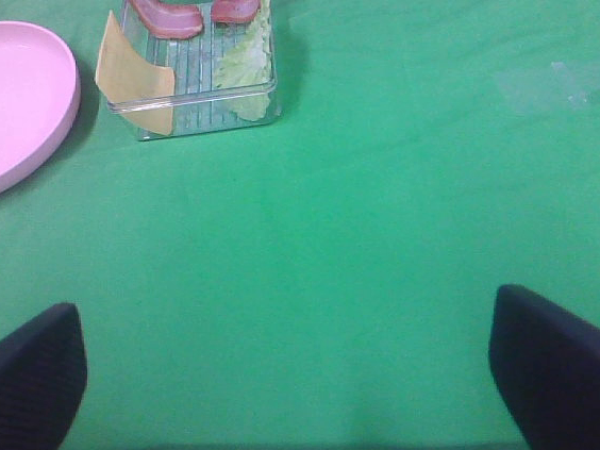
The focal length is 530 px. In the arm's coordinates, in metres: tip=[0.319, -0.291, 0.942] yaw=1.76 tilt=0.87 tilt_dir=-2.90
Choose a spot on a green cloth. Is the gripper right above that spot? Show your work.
Green cloth: pixel (283, 282)
Going straight down, the gripper lands at: (292, 427)
Offset right in the picture ~ -0.004 m
Offset up in the picture ~ 0.089 m
Picture right, in the arm's axes = (cos(yaw), sin(yaw)) = (cos(1.76), sin(1.76)) = (-0.188, 0.982)
Picture up, in the arm's axes = (-sin(yaw), cos(yaw)) = (-0.982, -0.188)
Move = offset right * picture right + offset up * picture up = -0.004 * (-0.188, 0.982) + 0.089 * (-0.982, -0.188) = (-0.087, -0.021) m
New position = tip + move = (0.319, -0.291) + (-0.087, -0.021) = (0.232, -0.312) m
Distance to move = sqrt((-0.087)**2 + (-0.021)**2) = 0.089 m
Lined up (within 0.02 m)? 0.089 >= 0.02, so no
